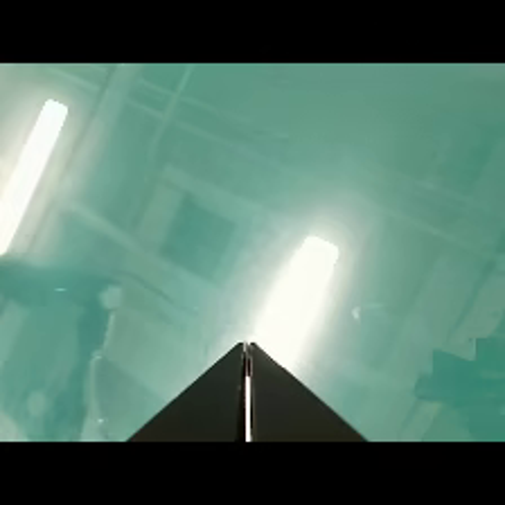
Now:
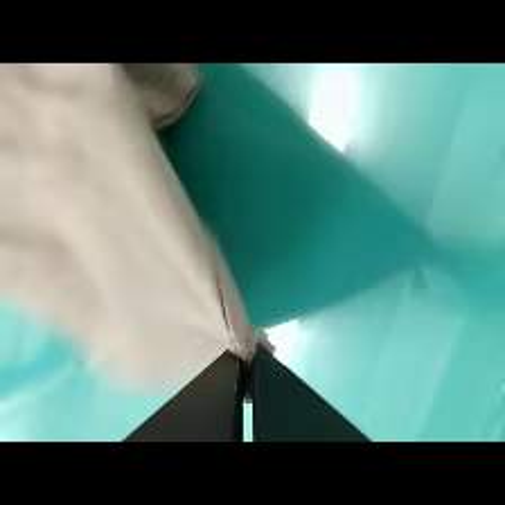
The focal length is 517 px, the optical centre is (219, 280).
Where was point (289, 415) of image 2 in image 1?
on the gripper
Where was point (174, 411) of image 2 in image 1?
on the gripper
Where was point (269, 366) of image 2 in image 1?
on the gripper
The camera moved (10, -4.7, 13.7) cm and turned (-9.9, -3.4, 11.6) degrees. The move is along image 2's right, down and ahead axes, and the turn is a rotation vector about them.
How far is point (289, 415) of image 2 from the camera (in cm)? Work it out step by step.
In image 1: it moves with the camera, so can't triangulate
Depth by eye ≈ 11.4 cm
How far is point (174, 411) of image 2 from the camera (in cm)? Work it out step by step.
In image 1: it moves with the camera, so can't triangulate
Depth by eye ≈ 11.6 cm
